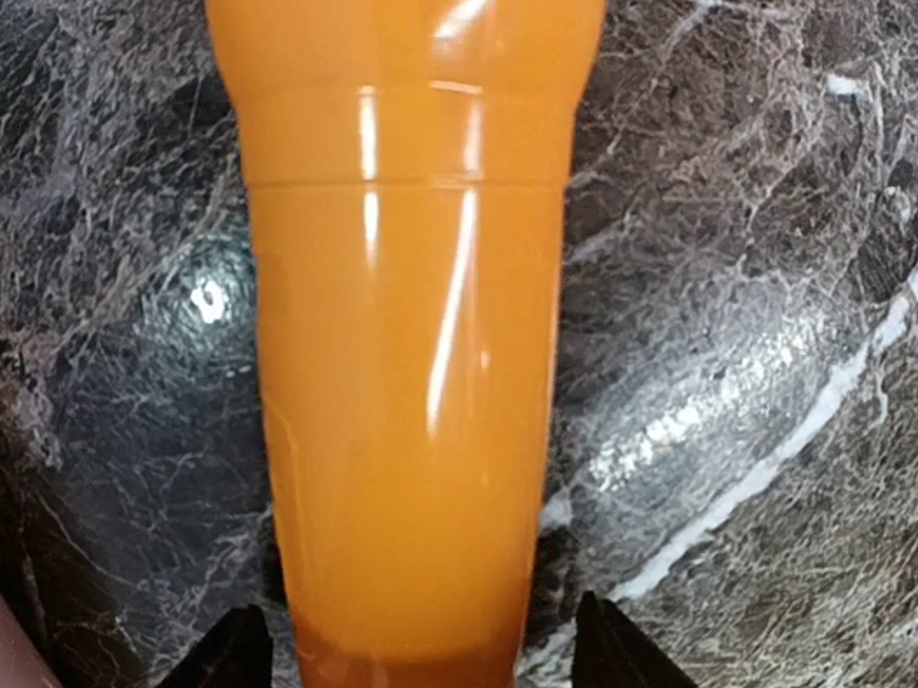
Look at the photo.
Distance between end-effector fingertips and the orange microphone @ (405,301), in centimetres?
I'd put it at 6.2 centimetres.

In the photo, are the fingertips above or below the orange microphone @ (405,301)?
In the photo, the fingertips are below the orange microphone @ (405,301).

